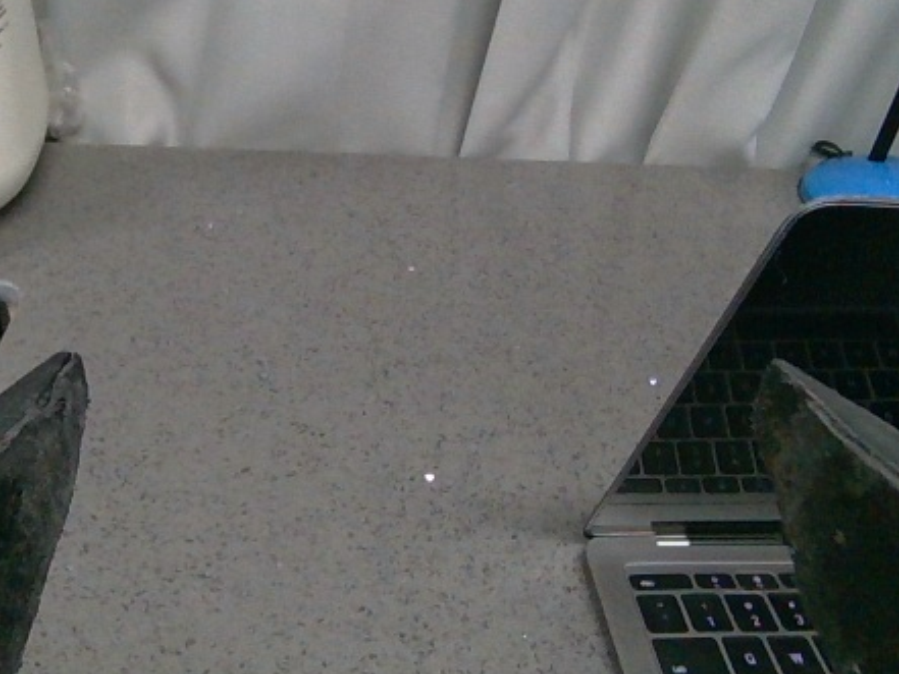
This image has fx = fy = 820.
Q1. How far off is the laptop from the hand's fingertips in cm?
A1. 20.1 cm.

